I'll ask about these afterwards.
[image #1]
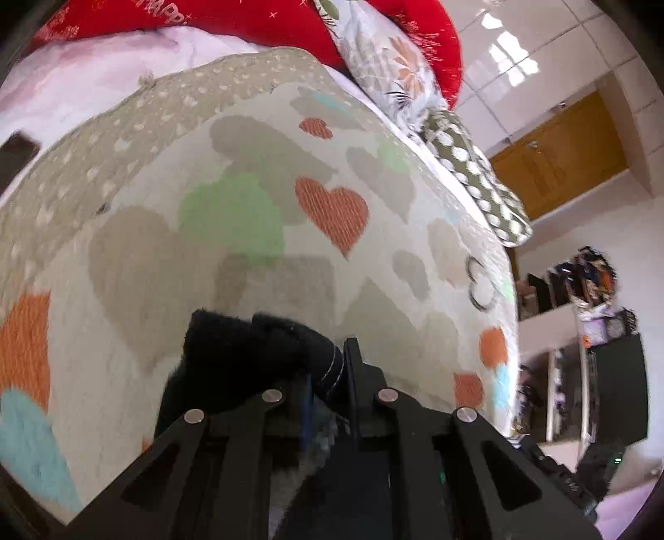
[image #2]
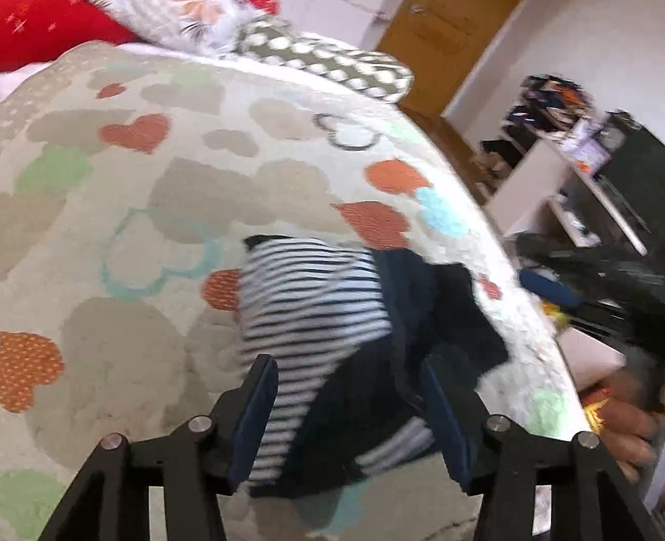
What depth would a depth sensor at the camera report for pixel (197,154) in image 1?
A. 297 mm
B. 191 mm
B

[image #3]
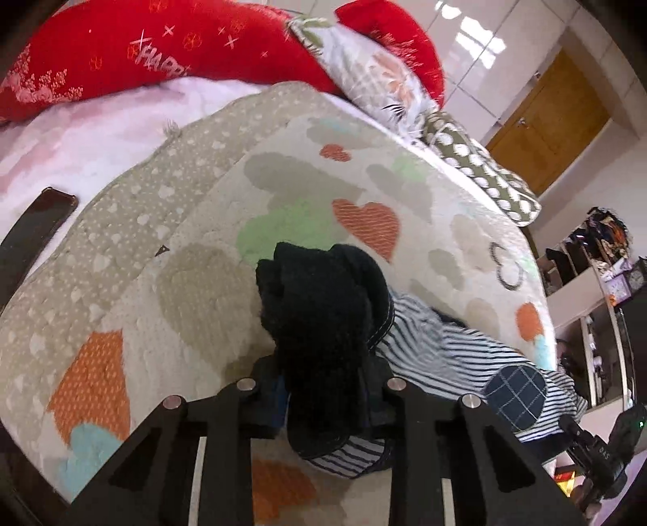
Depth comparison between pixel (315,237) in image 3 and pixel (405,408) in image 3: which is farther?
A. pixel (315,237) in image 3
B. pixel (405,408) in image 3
A

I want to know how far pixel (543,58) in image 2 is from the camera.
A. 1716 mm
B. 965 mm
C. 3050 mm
A

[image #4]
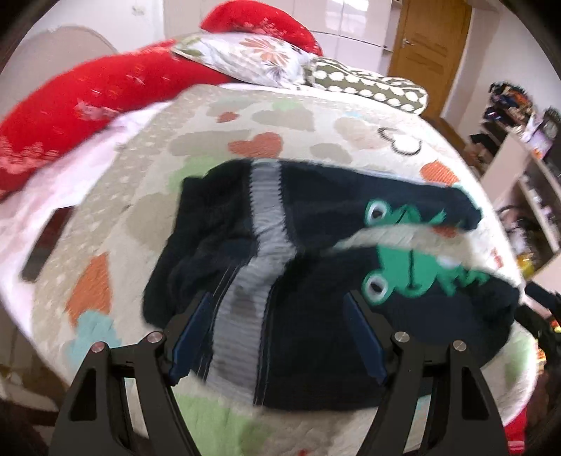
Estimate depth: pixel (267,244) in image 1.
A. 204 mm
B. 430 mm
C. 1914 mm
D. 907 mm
A

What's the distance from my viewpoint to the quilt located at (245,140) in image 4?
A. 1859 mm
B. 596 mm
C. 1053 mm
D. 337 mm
D

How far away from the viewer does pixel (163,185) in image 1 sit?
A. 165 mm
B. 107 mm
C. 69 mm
A

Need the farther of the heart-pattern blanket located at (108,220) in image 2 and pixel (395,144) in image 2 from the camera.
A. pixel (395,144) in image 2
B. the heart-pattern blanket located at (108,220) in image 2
A

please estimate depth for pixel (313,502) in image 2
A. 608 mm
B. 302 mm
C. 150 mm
C

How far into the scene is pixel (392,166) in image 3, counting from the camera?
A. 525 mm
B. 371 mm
B

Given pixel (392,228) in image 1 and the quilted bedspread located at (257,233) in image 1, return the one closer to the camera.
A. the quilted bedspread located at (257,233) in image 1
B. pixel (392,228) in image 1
A

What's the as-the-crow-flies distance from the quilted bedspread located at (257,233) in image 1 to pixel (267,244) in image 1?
12 mm

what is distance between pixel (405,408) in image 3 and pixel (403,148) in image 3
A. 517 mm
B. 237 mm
A

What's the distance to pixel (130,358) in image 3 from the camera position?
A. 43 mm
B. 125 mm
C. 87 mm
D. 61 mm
B

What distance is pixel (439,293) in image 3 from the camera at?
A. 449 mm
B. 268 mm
B

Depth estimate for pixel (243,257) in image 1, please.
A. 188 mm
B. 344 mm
A

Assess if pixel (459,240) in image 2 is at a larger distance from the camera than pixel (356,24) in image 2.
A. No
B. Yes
A

